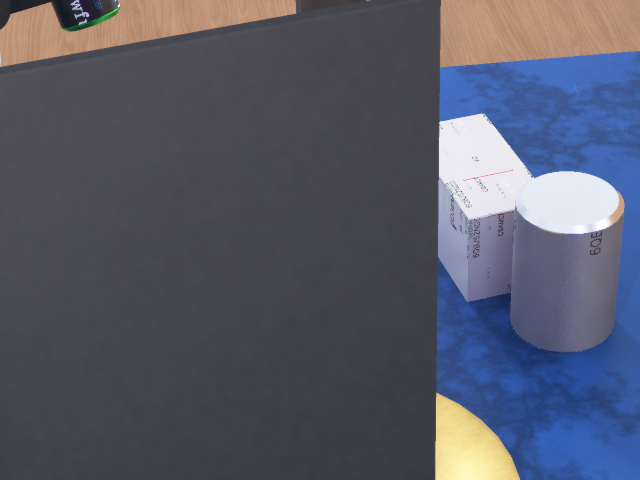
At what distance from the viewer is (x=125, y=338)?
0.727 m

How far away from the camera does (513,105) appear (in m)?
1.437

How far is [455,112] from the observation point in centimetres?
143.1

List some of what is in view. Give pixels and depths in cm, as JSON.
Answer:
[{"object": "can", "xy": [566, 261], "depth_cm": 110.8}]

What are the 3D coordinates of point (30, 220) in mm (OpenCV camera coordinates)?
(-119, -8, 678)

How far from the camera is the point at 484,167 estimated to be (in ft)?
4.005

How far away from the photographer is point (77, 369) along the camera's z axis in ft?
2.389

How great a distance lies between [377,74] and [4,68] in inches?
6.12

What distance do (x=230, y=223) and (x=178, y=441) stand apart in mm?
121

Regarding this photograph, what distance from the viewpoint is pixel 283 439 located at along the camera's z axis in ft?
2.593

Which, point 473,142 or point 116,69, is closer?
point 116,69

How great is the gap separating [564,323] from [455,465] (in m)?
0.145

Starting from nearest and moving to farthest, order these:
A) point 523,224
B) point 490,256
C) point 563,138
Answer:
point 523,224
point 490,256
point 563,138

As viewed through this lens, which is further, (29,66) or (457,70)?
(457,70)

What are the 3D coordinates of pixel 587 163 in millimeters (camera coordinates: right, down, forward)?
(221, -63, 1358)

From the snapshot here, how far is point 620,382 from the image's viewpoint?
1132 mm

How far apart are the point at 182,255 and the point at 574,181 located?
490 mm

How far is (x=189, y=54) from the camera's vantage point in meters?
0.658
